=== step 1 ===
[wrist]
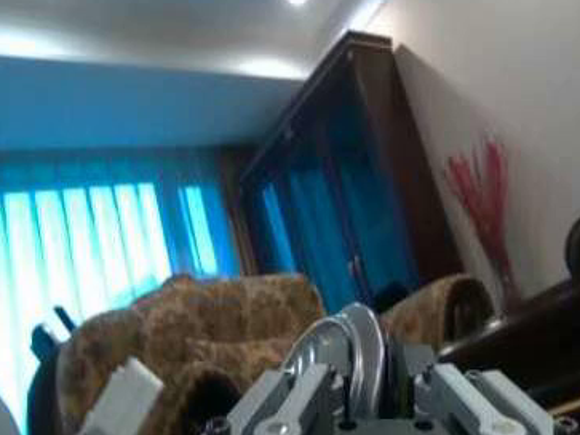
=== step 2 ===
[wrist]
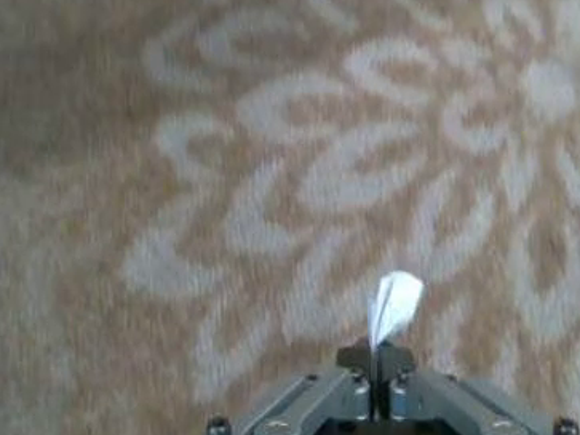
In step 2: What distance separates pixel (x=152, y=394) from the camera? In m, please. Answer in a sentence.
The camera is 0.26 m from pixel (x=152, y=394).
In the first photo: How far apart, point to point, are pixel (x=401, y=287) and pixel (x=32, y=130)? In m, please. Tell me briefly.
Somewhere around 2.46 m.
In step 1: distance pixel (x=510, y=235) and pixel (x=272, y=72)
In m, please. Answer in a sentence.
It comes to 1.88 m.
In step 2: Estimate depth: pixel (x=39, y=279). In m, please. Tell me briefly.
Maybe 0.29 m.
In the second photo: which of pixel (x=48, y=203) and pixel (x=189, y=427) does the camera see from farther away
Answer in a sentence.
The farther one is pixel (x=48, y=203).
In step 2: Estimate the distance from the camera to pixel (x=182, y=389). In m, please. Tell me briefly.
About 0.26 m.
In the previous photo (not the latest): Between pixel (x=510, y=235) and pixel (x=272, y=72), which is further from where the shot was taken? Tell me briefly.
Pixel (x=272, y=72), I'd say.
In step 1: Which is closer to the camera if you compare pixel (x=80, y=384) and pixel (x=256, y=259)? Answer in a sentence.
Pixel (x=80, y=384) is closest.
